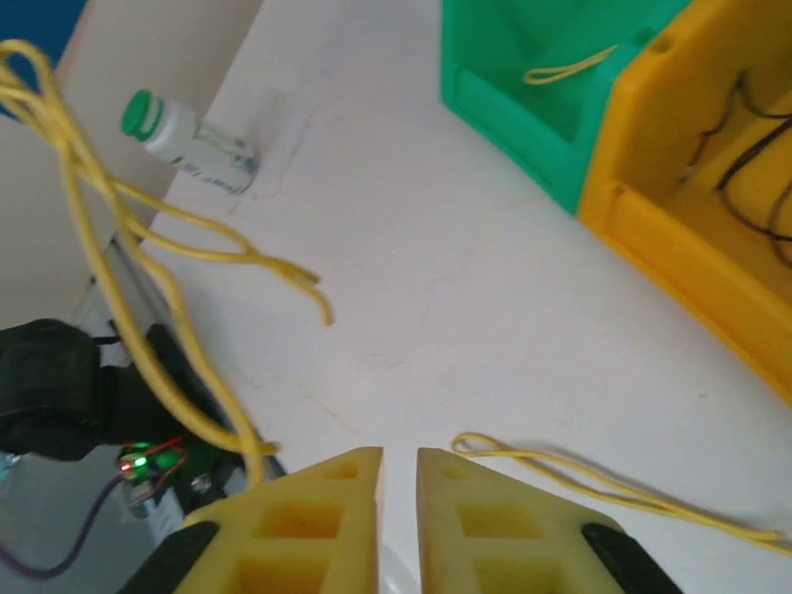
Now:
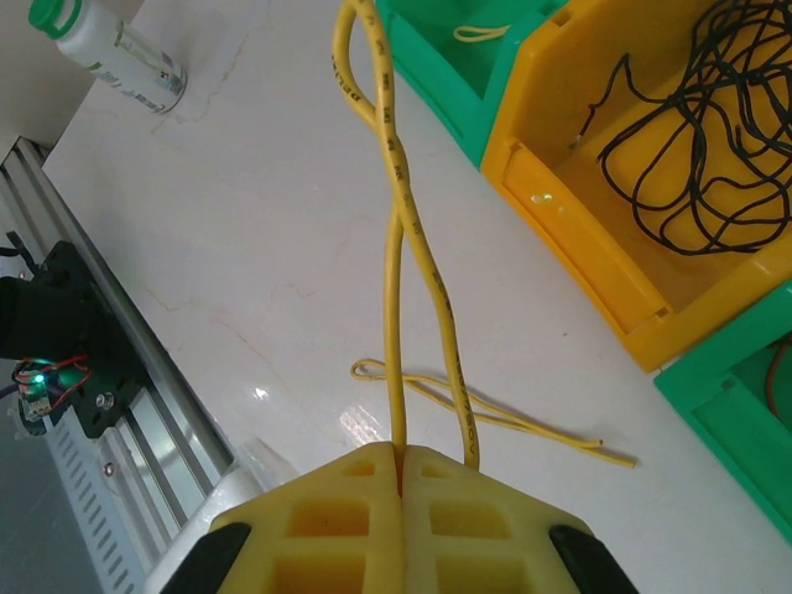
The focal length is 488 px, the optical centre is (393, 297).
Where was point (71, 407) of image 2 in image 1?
[170, 490]
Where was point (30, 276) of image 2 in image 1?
[128, 362]
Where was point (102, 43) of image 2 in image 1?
[182, 139]
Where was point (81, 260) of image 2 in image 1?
[172, 341]
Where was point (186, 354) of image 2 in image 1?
[276, 433]
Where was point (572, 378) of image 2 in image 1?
[721, 449]
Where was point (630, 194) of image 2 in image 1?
[764, 226]
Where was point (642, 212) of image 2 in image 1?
[785, 245]
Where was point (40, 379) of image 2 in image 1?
[141, 462]
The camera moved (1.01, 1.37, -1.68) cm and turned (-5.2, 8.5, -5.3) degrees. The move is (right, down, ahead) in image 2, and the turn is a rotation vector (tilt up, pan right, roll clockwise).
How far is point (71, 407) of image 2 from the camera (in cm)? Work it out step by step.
Same point in image 1: (170, 490)
Lens distortion: small
Corrected for the turn = (170, 490) rotated by (5.2, -8.5, 5.3) degrees = (68, 429)
Disparity in y = 429 - 407 = 22 px
Pixels from centre = 429 - 297 = 132 px
Depth = (focal length * move down - pixels from centre * move ahead) / disparity = (488 * 1.37 - 132 * (-1.68)) / 22 = (668.56 - (-221.76)) / 22 = 890.32 / 22 = 40.5 cm
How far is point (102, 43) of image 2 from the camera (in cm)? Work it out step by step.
Same point in image 1: (182, 139)
Lens distortion: small
Corrected for the turn = (182, 139) rotated by (5.2, -8.5, 5.3) degrees = (99, 48)
Disparity in y = 48 - 43 = 5 px, too small to triangulate
Depth by eye ~ 36.8 cm
